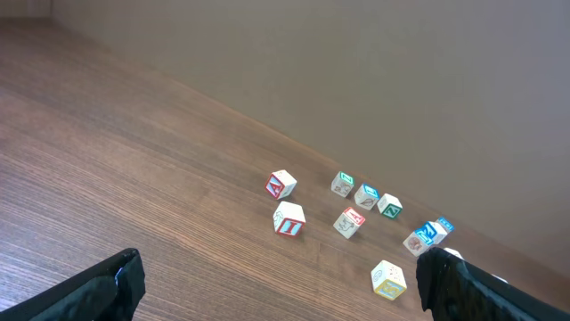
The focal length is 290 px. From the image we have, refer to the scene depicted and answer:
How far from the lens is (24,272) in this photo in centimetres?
20.7

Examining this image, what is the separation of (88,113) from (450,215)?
0.733m

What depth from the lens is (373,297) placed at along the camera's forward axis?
0.348 meters

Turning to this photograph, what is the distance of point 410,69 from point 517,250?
0.524 metres

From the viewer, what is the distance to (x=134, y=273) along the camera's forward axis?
90 mm

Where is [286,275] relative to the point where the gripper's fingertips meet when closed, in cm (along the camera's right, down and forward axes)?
(0.1, 9.0, 22.1)

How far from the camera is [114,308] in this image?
81mm

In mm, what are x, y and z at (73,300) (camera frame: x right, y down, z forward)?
(-48, 31, 64)

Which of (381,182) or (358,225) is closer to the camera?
(358,225)

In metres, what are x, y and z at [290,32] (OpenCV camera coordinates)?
(0.009, -0.241, 0.540)

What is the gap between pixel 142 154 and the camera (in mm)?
370

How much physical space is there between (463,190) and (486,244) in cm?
13.4

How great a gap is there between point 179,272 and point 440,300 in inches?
9.27

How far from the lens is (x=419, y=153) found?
0.612 m

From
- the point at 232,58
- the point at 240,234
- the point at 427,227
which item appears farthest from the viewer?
the point at 232,58

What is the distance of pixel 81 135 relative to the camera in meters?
0.347

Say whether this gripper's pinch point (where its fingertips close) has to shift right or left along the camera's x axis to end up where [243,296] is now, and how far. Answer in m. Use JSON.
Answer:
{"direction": "left", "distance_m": 0.039}

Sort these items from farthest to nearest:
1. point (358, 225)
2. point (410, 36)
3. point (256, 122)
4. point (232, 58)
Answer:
point (256, 122) > point (232, 58) > point (410, 36) > point (358, 225)

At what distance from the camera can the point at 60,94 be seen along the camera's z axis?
39.5 cm

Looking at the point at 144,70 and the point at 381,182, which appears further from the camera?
the point at 381,182

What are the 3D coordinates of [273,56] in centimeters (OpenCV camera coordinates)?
(-2.4, -20.4, 56.4)

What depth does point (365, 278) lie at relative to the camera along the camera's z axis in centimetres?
37.0

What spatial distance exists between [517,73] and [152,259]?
650 millimetres

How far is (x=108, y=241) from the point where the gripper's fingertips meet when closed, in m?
0.228

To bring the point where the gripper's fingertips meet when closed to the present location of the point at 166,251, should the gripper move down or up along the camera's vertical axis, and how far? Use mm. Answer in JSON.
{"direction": "down", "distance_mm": 52}

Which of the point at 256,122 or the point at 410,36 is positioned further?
the point at 256,122

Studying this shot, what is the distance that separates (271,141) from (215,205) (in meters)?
0.245
